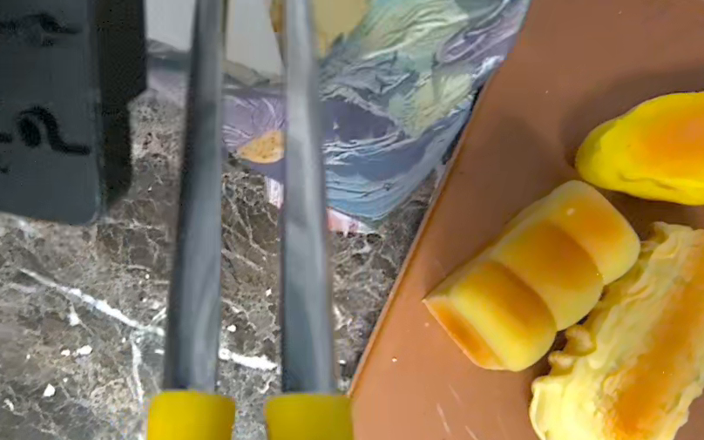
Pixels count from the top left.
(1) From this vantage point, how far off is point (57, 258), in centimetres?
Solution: About 34.5 centimetres.
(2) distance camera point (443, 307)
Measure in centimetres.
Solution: About 34.1 centimetres.
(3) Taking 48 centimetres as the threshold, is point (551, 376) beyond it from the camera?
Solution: No.
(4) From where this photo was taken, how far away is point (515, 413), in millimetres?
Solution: About 373 millimetres.
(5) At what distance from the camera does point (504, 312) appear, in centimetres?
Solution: About 31.1 centimetres.
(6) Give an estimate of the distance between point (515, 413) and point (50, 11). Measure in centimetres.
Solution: About 34.8 centimetres.
